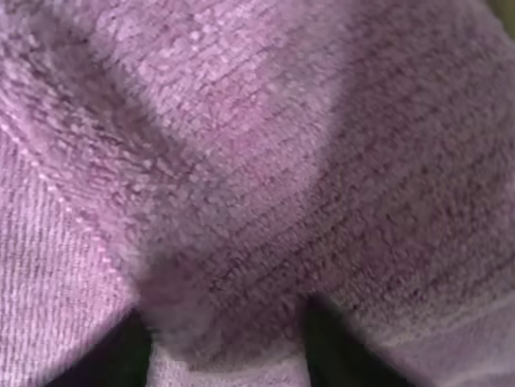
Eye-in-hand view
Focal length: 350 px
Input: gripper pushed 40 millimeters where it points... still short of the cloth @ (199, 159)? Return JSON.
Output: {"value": false}
